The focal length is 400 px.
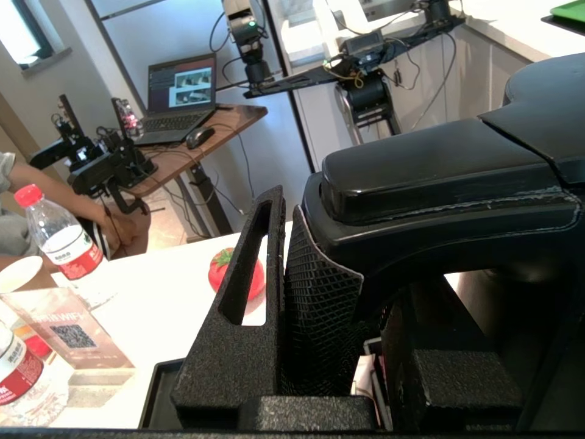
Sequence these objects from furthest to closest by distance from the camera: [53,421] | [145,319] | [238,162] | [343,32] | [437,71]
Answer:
1. [238,162]
2. [437,71]
3. [343,32]
4. [145,319]
5. [53,421]

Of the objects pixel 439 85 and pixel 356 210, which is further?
pixel 439 85

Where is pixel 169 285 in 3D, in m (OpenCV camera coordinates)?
(-0.194, 0.104, 0.624)

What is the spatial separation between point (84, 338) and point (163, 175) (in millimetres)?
735

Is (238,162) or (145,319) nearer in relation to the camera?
(145,319)

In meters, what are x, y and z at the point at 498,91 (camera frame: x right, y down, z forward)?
(0.636, -0.393, 1.212)

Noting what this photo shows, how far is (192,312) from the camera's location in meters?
0.563

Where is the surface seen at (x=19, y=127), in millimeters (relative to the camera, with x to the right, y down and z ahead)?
(-1870, -633, 2690)

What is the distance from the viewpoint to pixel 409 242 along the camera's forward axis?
0.235ft

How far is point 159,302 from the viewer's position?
1.967ft

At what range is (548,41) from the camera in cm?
92.0

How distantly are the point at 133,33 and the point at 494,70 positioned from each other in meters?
1.314

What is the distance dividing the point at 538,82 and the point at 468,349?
0.247ft

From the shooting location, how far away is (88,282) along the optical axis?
0.615 m

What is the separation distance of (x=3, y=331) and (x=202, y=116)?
1079 millimetres

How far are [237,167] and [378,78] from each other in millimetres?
833

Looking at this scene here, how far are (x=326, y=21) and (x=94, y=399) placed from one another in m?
1.296

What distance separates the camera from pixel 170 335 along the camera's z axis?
0.540 meters

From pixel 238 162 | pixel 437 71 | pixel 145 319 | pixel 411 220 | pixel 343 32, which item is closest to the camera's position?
pixel 411 220

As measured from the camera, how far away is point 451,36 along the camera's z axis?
1434 millimetres

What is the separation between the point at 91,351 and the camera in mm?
488

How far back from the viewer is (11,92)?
2.736 metres

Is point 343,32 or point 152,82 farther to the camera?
point 152,82
